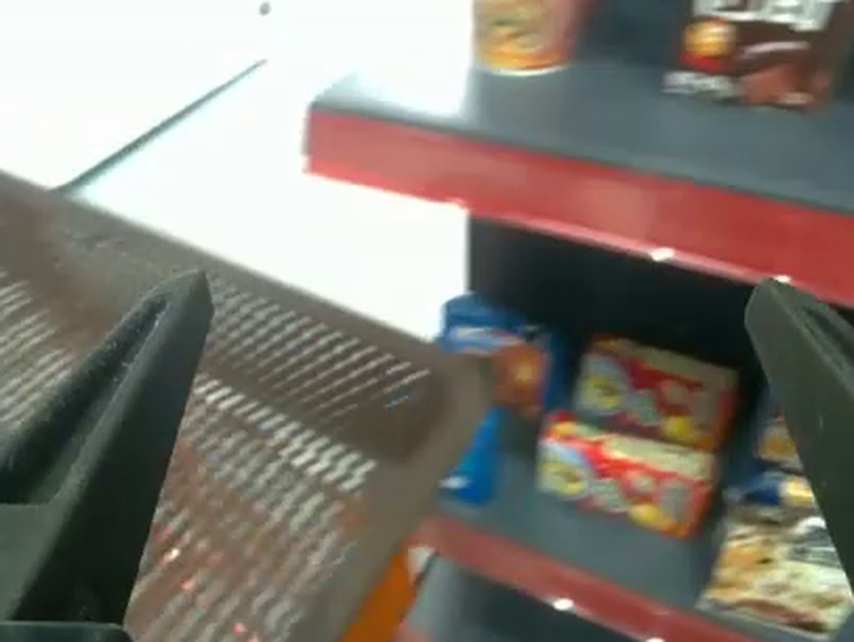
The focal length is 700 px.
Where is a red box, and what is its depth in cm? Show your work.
Location: (642, 478)
Edge pixels: (539, 452), (709, 499)
Apparent size = √((709 - 539)² + (499 - 452)²) = 176 px
Physical size ≈ 15.5 cm
Distance from the camera = focal length · physical size / apparent size = 700 · 15.5 / 176 = 61.6 cm
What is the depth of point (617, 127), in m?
0.398
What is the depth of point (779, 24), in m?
0.387
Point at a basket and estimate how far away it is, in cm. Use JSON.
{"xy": [333, 409], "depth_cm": 37.1}
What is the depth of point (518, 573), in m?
0.697
